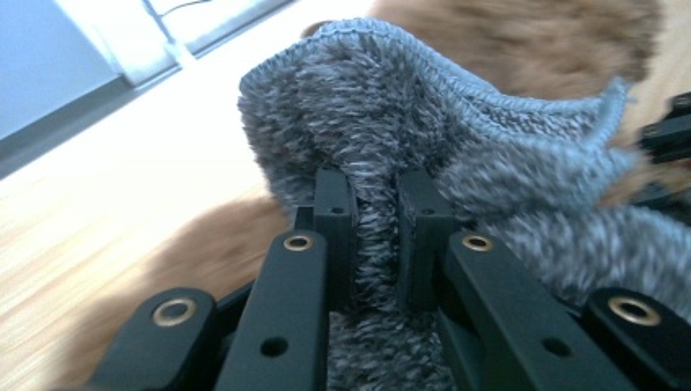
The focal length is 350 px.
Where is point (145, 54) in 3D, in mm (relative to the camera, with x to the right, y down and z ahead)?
(-936, -664, 1656)

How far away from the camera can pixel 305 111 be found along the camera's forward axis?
107mm

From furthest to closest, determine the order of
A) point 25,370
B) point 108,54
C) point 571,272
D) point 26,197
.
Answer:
point 108,54, point 26,197, point 25,370, point 571,272

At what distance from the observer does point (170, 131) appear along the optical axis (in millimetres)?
344

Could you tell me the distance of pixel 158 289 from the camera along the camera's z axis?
248 mm

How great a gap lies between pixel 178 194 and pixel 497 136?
0.875ft

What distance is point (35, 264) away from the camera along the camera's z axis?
28.2 cm

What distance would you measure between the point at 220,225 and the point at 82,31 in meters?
1.577

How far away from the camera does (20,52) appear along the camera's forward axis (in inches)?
49.71

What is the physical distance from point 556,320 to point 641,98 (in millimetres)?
298

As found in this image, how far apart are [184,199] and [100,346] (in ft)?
0.385

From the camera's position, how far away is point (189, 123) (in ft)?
1.133

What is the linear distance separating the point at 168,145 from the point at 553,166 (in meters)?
0.328

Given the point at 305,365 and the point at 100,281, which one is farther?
the point at 100,281

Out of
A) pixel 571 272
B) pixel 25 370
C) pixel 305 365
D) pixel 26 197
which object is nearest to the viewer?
pixel 305 365

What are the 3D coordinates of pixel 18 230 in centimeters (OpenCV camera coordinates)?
(-28.5, 3.1, 30.7)

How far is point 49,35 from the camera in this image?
1294 mm

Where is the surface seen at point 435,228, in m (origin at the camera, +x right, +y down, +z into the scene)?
(0.021, 0.008, 0.082)

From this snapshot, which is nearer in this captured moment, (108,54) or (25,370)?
(25,370)

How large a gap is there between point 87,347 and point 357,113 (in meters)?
0.253

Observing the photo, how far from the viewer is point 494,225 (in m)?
0.100

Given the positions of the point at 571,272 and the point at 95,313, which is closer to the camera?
the point at 571,272

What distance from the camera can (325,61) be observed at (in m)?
0.102
